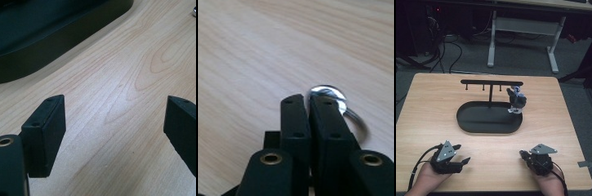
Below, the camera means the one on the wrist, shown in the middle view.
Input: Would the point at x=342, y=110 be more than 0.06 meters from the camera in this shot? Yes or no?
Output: Yes.
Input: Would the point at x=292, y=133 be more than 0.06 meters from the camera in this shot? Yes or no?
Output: Yes.
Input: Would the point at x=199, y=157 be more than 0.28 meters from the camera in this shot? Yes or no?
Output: No.
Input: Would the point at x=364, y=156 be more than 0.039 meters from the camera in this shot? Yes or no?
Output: Yes.
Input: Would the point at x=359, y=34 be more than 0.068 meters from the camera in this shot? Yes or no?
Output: Yes.
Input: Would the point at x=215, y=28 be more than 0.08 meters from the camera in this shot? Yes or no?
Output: Yes.
